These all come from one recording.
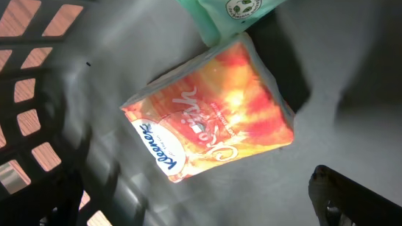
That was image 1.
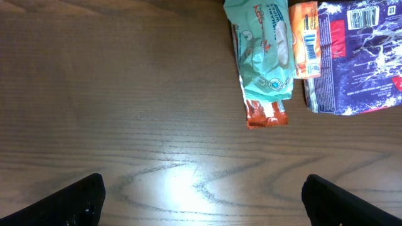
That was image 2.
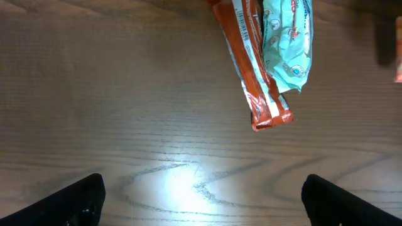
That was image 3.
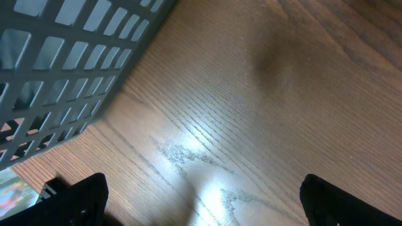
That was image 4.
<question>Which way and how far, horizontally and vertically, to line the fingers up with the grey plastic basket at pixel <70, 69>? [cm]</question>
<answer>The move is 10.6 cm to the left and 3.2 cm up.</answer>
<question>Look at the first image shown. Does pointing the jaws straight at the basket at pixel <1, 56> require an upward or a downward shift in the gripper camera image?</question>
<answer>I'd say up.</answer>
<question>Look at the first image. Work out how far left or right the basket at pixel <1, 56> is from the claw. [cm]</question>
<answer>10.0 cm to the left, more or less.</answer>
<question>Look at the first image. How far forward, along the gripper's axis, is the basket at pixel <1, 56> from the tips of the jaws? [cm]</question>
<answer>Around 4.9 cm forward.</answer>
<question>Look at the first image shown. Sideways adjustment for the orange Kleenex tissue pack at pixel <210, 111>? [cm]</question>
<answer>Roughly 0.8 cm to the right for the orange Kleenex tissue pack at pixel <210, 111>.</answer>
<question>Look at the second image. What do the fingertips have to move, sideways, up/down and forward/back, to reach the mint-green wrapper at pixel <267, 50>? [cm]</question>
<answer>That's 6.2 cm to the right, 4.1 cm up and 12.9 cm forward.</answer>
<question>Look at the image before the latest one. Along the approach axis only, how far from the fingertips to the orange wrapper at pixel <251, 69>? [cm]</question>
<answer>About 15.7 cm, forward only.</answer>
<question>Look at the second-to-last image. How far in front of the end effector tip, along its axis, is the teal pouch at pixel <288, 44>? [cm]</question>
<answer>Around 15.1 cm to go.</answer>
